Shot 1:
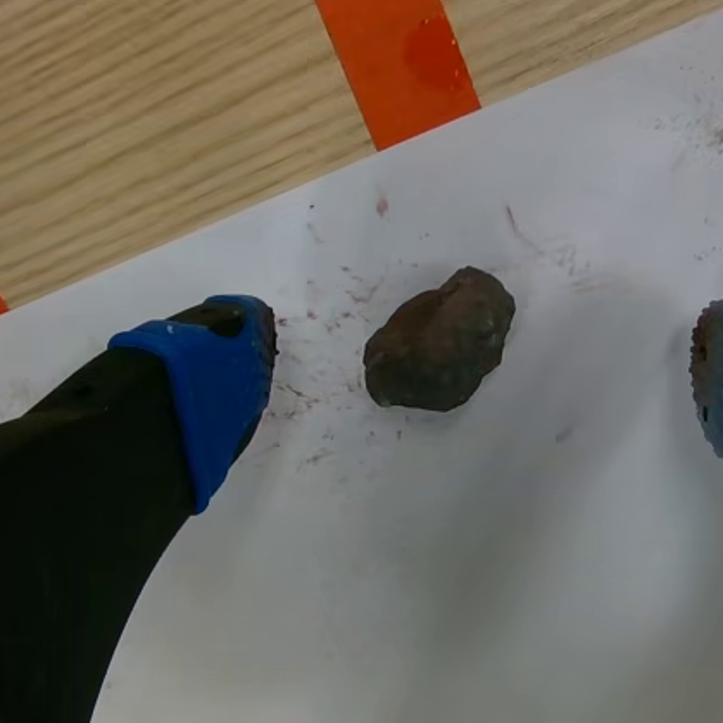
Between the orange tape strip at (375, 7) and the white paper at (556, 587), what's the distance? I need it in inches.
4.7
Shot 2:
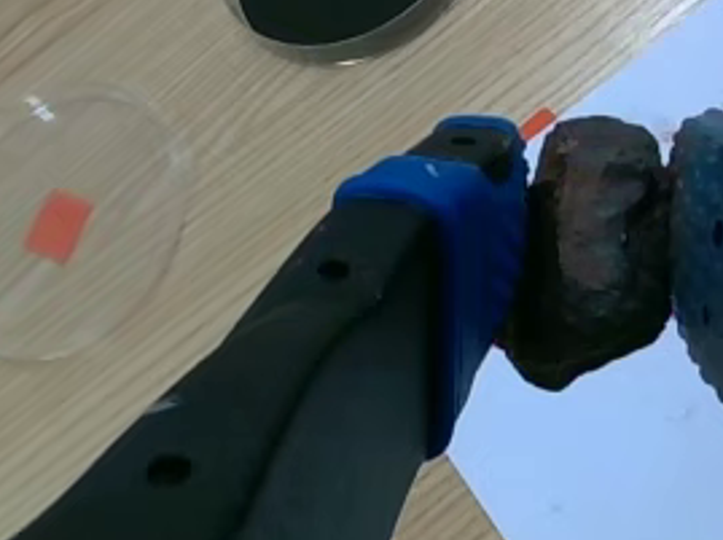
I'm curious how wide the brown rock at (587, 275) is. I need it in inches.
0.8
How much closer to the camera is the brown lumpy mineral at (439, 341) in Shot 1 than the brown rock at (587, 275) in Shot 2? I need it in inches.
1.3
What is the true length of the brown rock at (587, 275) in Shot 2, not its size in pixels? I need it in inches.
1.5
